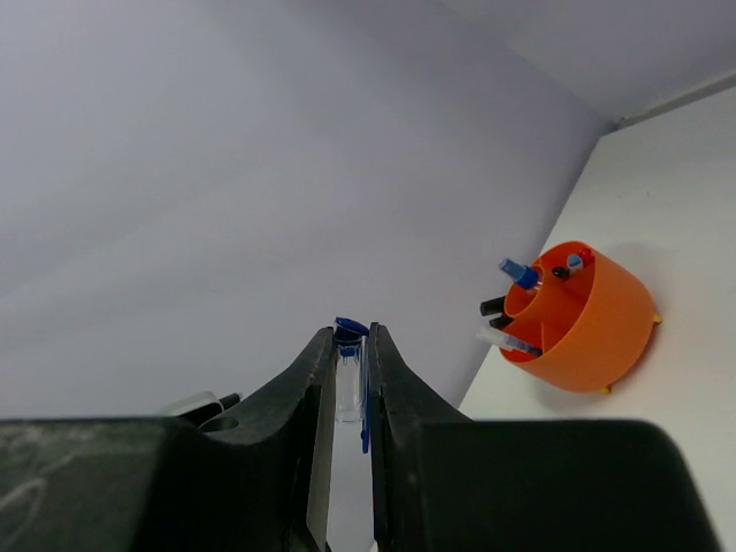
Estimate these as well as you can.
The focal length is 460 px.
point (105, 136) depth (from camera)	640 mm
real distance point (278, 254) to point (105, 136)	295 mm
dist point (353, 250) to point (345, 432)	292 mm
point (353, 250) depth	711 mm
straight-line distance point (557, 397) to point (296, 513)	525 mm
